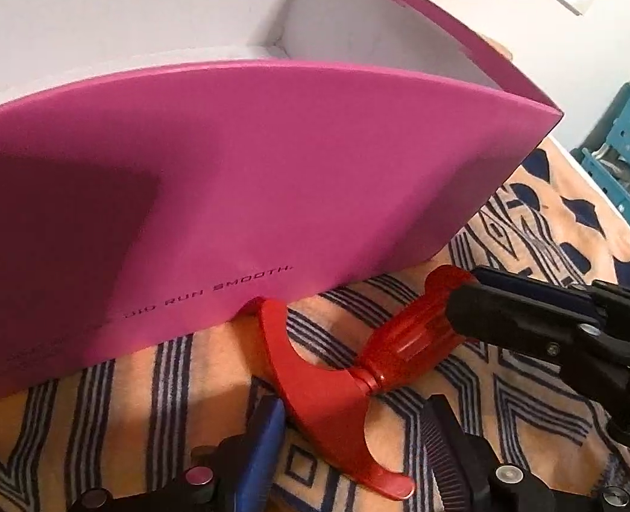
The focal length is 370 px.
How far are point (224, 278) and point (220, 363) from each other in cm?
3.7

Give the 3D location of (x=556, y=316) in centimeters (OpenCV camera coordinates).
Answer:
(7.3, 1.7, 9.5)

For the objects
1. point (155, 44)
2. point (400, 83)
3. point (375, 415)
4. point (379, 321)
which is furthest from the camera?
point (155, 44)

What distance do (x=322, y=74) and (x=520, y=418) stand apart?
165 mm

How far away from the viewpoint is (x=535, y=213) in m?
0.242

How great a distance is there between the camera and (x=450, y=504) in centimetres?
7.1

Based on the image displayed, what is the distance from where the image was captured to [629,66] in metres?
0.480

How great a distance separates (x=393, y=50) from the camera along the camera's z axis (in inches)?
7.17

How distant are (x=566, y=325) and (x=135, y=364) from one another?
145 mm

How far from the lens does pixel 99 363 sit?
11.6 cm

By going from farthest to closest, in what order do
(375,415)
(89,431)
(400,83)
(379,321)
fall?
(379,321) > (375,415) > (89,431) > (400,83)

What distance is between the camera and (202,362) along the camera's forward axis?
0.128 metres

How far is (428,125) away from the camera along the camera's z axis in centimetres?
9.1

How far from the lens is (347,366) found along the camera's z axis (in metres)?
0.141

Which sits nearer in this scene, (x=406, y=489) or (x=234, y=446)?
(x=234, y=446)

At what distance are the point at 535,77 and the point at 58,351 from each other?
0.646 metres

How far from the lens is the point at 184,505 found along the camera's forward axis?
0.207 ft

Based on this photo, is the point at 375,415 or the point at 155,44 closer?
the point at 375,415

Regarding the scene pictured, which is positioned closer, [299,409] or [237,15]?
[299,409]

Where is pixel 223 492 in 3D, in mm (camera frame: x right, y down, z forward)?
(-22, 52, 70)

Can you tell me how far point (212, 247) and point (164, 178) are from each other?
3.0cm

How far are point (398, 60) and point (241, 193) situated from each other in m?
0.149

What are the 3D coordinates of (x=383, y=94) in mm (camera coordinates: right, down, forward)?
(14, -36, 75)
